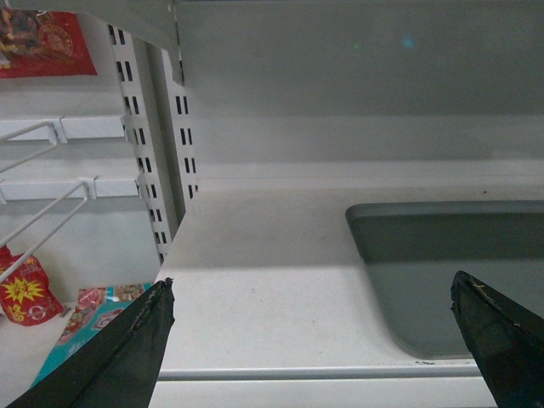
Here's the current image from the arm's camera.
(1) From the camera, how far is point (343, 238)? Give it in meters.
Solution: 0.45 m
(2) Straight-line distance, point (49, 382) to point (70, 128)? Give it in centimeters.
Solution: 53 cm
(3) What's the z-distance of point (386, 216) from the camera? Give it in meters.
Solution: 0.49 m
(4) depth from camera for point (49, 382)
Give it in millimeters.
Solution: 64 mm
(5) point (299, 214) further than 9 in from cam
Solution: yes
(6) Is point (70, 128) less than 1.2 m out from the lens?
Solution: yes
